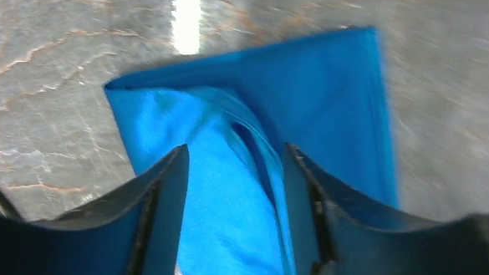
> If the gripper moves 98mm in the direction it points, is it still short of the blue napkin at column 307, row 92, or not? (yes/no)
No
> left or right of the jaws: the blue napkin
From what I can see, right.
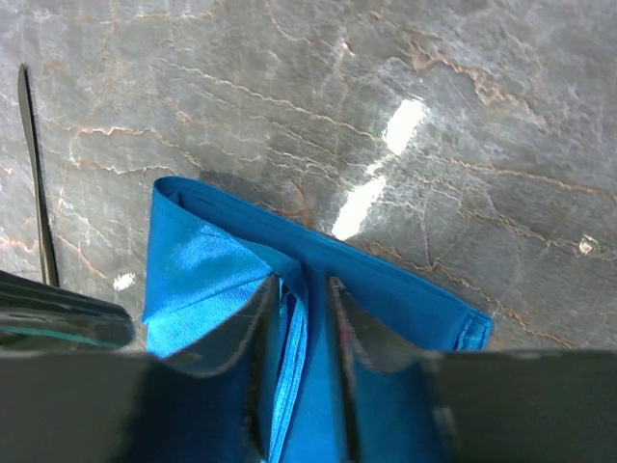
> If the gripper moves 60mm in the direction it points, is it still short of the thin black utensil, or not? (yes/no)
Yes
> left or right of the jaws: the thin black utensil
From what I can see, left.
